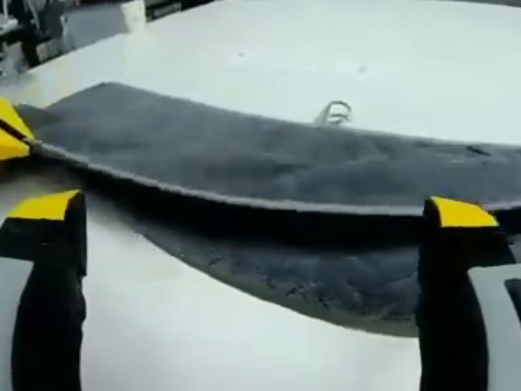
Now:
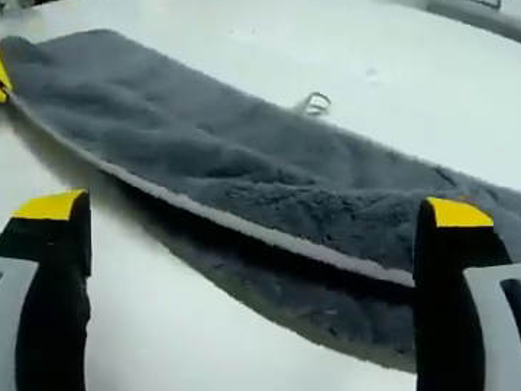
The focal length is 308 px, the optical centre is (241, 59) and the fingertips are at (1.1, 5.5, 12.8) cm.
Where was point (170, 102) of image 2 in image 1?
[187, 139]
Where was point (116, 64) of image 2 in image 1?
[126, 113]
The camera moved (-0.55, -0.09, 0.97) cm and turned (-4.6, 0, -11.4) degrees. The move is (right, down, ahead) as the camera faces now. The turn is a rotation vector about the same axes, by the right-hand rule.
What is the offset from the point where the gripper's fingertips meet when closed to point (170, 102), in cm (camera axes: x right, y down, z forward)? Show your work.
Same point in image 1: (187, 139)
Lens distortion: small
With the camera's turn undone = (187, 139) rotated by (4.6, 0, 11.4) degrees = (176, 101)
Shift in x = 176 - 170 = 6 px, too small to triangulate
Depth by eye: about 27.6 cm
Right of the camera = (x - centre x) * depth / focal length = (170 - 241) * 27.6 / 308 = -6.4 cm
Down from the camera = (y - centre y) * depth / focal length = (102 - 59) * 27.6 / 308 = 3.9 cm
From the fingertips = (right, down, depth) - fingertips = (-6.4, 3.9, 27.6) - (1.1, 5.5, 12.8) = (-7.5, -1.6, 14.8) cm
Would closing now pinch that exact spot? no
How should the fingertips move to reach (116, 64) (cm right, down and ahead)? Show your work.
Same point in image 1: (126, 113)
Lens distortion: small
With the camera's turn undone = (126, 113) rotated by (4.6, 0, 11.4) degrees = (121, 64)
Shift in x = 121 - 116 = 5 px, too small to triangulate
Depth by eye: about 33.9 cm
Right of the camera: about -14.6 cm
Down from the camera: about 0.6 cm
From the fingertips = (right, down, depth) - fingertips = (-14.6, 0.6, 33.9) - (1.1, 5.5, 12.8) = (-15.7, -4.9, 21.1) cm
Would closing now pinch that exact spot? no
